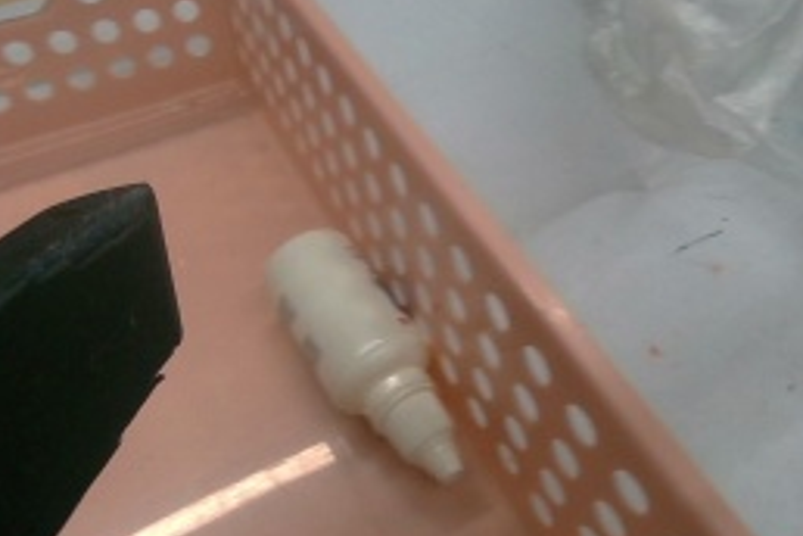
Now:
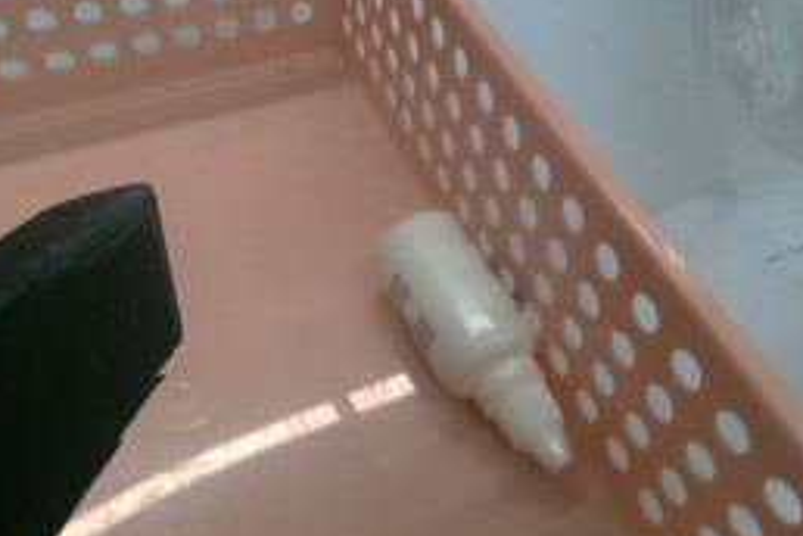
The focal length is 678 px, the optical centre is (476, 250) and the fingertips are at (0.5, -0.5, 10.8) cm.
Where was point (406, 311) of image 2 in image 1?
[293, 332]
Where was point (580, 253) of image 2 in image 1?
[441, 259]
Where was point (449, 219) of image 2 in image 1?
[337, 237]
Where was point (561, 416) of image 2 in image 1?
[451, 424]
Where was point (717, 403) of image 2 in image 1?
[566, 400]
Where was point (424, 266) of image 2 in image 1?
[308, 285]
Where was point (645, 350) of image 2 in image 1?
[505, 352]
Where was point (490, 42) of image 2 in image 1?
[344, 57]
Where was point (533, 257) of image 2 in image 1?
[410, 267]
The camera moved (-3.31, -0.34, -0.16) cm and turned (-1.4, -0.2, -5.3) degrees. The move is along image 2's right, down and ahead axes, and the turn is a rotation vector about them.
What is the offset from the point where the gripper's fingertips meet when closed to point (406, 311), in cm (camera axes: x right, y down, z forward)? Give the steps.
In image 1: (293, 332)
Lens distortion: small
Corrected for the turn = (293, 332) rotated by (1.4, 0.2, 5.3) degrees = (290, 298)
Disparity in x = 290 - 406 = -116 px
Pixels from centre = 290 - 476 = -186 px
Depth = (focal length × move right - pixels from centre × move ahead) / disparity = (678 × (-3.31) - (-186) × (-0.16)) / (-116) = (-2244.18 - 29.76) / (-116) = -2273.94 / (-116) = 19.6 cm
Right of the camera = (x - centre x) × depth / focal length = (406 - 476) × 19.6 / 678 = -2.0 cm
Down from the camera = (y - centre y) × depth / focal length = (311 - 250) × 19.6 / 678 = 1.8 cm
From the fingertips = (right, down, depth) - fingertips = (-2.0, 1.8, 19.6) - (0.5, -0.5, 10.8) = (-2.5, 2.3, 8.8) cm
Between the fingers? no
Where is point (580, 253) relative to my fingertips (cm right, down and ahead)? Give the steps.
In image 1: (441, 259)
Lens distortion: small
Corrected for the turn = (441, 259) rotated by (1.4, 0.2, 5.3) degrees = (443, 239)
Disparity in x = 443 - 580 = -137 px
Pixels from centre = 443 - 476 = -33 px
Depth = (focal length × move right - pixels from centre × move ahead) / disparity = (678 × (-3.31) - (-33) × (-0.16)) / (-137) = (-2244.18 - 5.28) / (-137) = -2249.46 / (-137) = 16.4 cm
Right of the camera = (x - centre x) × depth / focal length = (580 - 476) × 16.4 / 678 = 2.5 cm
Down from the camera = (y - centre y) × depth / focal length = (253 - 250) × 16.4 / 678 = 0.1 cm
From the fingertips = (right, down, depth) - fingertips = (2.5, 0.1, 16.4) - (0.5, -0.5, 10.8) = (2.0, 0.6, 5.6) cm
Between the fingers? no
